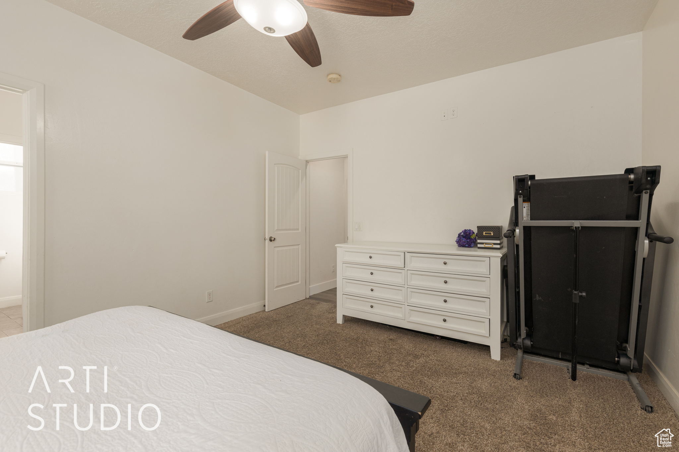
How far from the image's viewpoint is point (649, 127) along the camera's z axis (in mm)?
2289

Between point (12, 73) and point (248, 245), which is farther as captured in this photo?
point (248, 245)

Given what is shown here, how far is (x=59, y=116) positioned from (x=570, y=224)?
3.71m

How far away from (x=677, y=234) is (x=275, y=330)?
10.4 ft

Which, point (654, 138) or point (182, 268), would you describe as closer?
point (654, 138)

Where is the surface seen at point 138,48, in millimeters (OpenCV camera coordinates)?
(-1772, -1560, 2627)

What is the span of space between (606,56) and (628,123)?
0.62m

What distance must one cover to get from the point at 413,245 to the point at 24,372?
112 inches

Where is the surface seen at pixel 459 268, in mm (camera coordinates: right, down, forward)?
(1047, 372, 2617)

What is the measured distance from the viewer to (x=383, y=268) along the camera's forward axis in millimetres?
3025

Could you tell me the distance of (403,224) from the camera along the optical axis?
11.6ft

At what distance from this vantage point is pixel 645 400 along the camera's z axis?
1743 mm

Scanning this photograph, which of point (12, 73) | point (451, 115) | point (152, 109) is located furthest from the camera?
point (451, 115)

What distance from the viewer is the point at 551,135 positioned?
277 centimetres

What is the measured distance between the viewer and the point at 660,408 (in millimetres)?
1753

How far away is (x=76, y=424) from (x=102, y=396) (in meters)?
0.11

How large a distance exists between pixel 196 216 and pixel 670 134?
383 cm

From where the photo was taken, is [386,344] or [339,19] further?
[386,344]

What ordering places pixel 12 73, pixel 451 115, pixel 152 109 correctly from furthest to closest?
1. pixel 451 115
2. pixel 152 109
3. pixel 12 73

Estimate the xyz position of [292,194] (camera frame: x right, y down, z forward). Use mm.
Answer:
(-645, -428, 4105)

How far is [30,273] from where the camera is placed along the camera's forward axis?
207cm

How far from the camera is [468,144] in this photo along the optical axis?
3.15 metres

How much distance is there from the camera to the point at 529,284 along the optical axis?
222 centimetres
